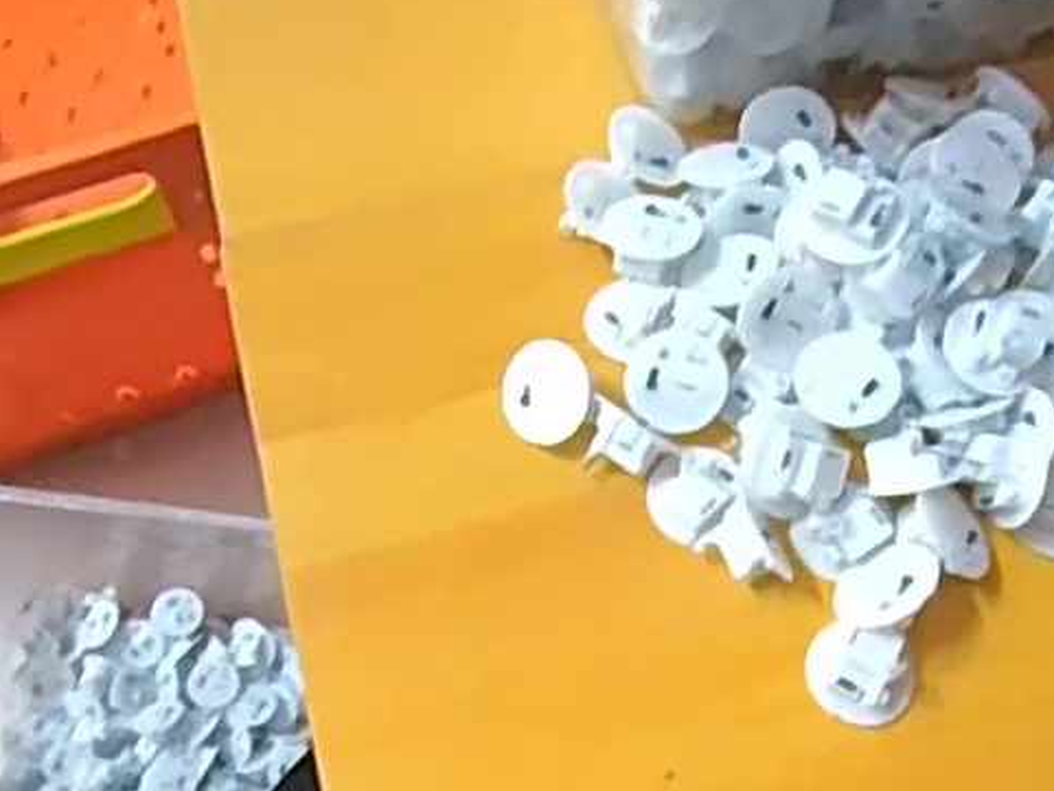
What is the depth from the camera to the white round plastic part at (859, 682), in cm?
38.9
